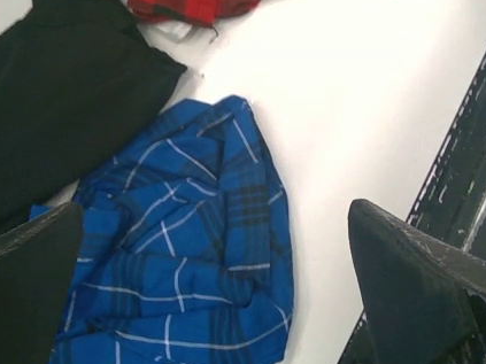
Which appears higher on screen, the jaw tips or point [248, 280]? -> The jaw tips
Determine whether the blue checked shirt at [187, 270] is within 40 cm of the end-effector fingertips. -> Yes
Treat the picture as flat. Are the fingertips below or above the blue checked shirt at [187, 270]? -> Above
